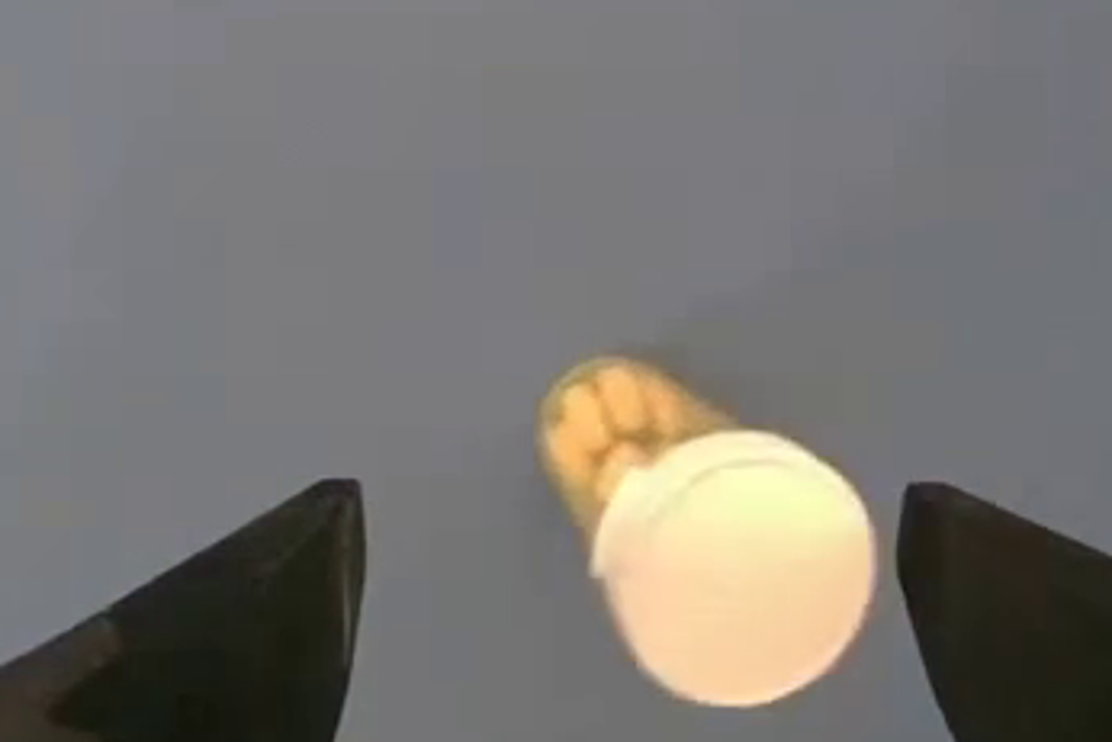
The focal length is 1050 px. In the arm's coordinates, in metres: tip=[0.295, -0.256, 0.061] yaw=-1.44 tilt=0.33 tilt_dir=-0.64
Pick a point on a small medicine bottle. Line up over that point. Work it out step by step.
Small medicine bottle: pixel (711, 557)
Going straight down, the gripper lands at: (639, 525)
Error right in the picture ≈ 0.006 m
Error up in the picture ≈ -0.002 m
Picture right, in the arm's axes = (cos(yaw), sin(yaw)) = (cos(-1.44), sin(-1.44)) = (0.130, -0.991)
Picture up, in the arm's axes = (-sin(yaw), cos(yaw)) = (0.991, 0.130)
Move = error right · picture right + error up · picture up = 0.006 · (0.130, -0.991) + (-0.002) · (0.991, 0.130) = (-0.001, -0.006) m
Target = tip + move = (0.295, -0.256) + (-0.001, -0.006) = (0.294, -0.262) m
Length of the move = √((-0.001)² + (-0.006)²) = 0.006 m
Lined up before the move (within 0.02 m)? 0.006 < 0.02, so yes
